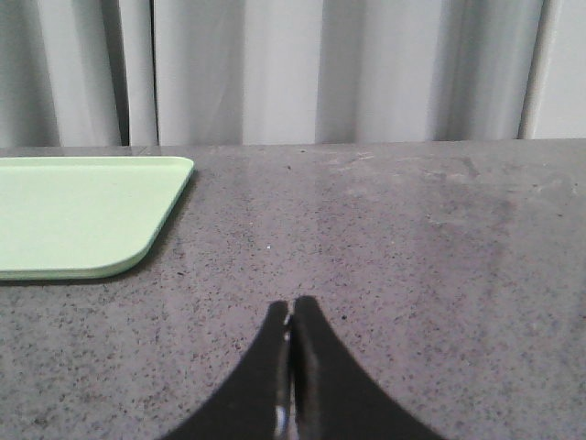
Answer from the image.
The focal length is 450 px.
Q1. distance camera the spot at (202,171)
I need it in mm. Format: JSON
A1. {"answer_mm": 546}

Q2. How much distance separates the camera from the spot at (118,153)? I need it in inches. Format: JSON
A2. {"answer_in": 24.8}

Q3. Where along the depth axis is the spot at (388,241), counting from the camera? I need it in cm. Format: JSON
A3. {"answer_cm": 37.5}

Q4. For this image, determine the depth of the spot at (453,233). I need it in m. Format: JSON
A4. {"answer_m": 0.388}

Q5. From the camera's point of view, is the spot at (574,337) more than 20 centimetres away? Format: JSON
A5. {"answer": true}

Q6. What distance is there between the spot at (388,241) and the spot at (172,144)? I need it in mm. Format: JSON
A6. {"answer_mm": 405}

